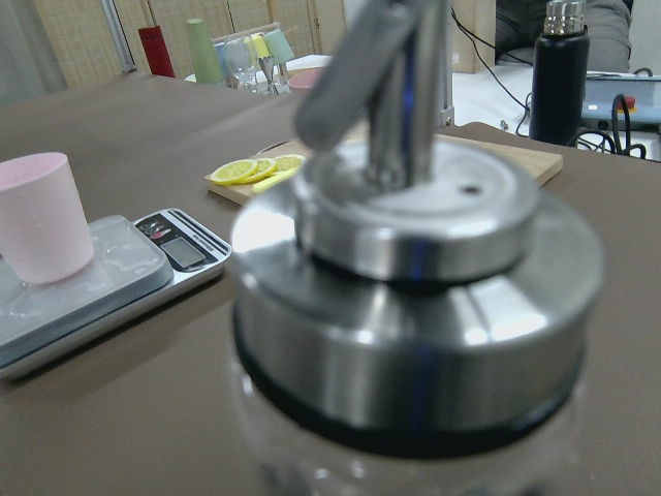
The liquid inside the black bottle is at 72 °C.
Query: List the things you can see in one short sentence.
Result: There is a container with a shiny metal top, a pink cup, a grey tray, a digital scale, lemon slices on a wooden board and a black bottle.
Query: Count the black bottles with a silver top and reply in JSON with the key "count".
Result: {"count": 1}
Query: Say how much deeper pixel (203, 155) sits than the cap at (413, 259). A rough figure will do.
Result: 0.51 metres
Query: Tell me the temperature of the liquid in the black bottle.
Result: 72 °C
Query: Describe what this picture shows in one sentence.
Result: A blurry metal-topped container stands close to the camera on a brown table, with a pink cup, a scale and sliced lemon on a board behind it.
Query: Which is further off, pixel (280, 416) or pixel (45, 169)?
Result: Pixel (45, 169)
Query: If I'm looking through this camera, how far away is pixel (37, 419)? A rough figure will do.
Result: 0.31 metres
